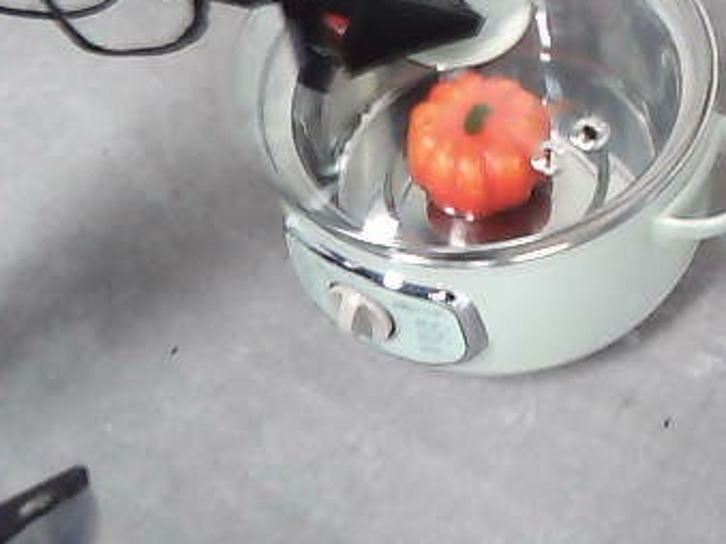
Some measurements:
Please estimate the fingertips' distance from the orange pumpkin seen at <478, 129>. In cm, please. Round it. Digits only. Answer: 39
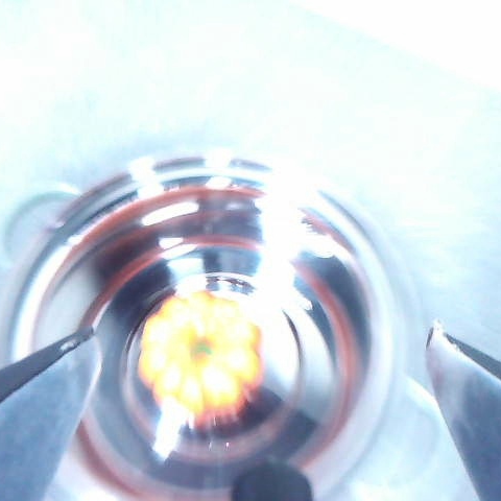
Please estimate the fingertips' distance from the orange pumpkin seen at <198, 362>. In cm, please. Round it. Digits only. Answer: 15
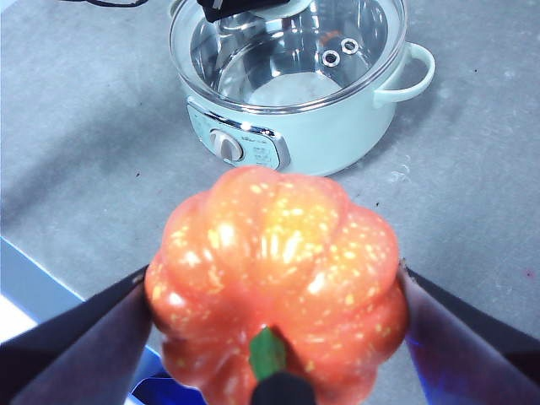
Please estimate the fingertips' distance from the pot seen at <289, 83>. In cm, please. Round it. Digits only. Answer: 42
